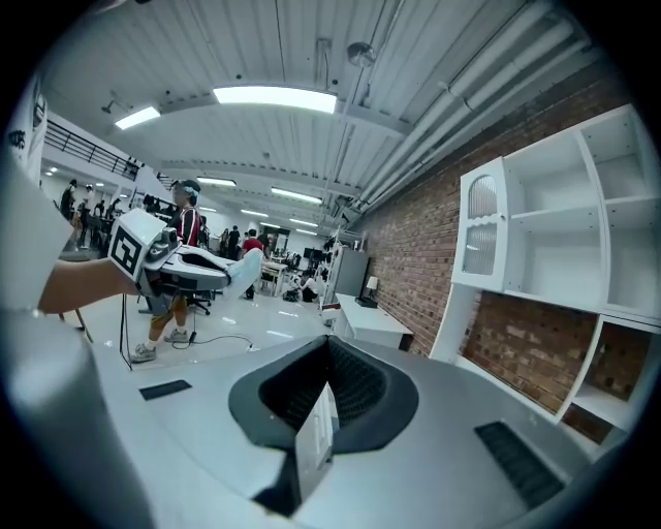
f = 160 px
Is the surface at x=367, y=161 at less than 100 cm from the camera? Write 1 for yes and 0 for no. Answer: 0
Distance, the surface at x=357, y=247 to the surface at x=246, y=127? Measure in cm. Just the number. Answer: 269
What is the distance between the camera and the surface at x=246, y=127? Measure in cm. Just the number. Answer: 173
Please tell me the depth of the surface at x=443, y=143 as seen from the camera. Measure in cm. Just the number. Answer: 104
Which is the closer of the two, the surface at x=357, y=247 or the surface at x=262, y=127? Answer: surface at x=262, y=127
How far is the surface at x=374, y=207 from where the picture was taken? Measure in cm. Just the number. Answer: 316
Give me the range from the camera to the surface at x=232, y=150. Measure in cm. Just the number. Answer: 229
